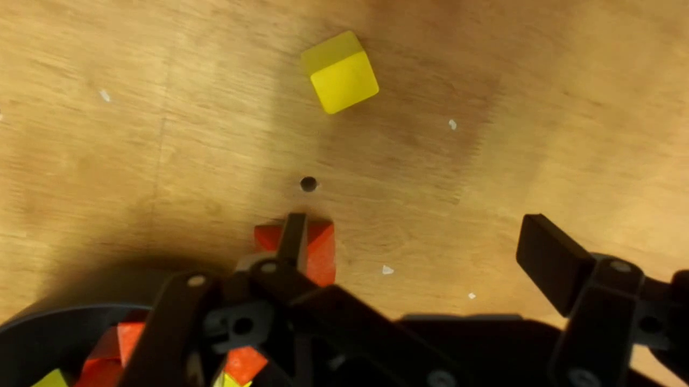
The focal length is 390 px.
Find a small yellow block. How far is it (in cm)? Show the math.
Location: (336, 63)
Opposite edges: (325, 41), (355, 103)
Size in the image = √((355 - 325)² + (103 - 41)²) = 69 px
Real size ≈ 3.4 cm
Distance from the camera = focal length · real size / size in the image = 390 · 3.4 / 69 = 19.2 cm
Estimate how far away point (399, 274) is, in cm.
25.1
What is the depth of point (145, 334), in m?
0.087
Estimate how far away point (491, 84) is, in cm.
20.9
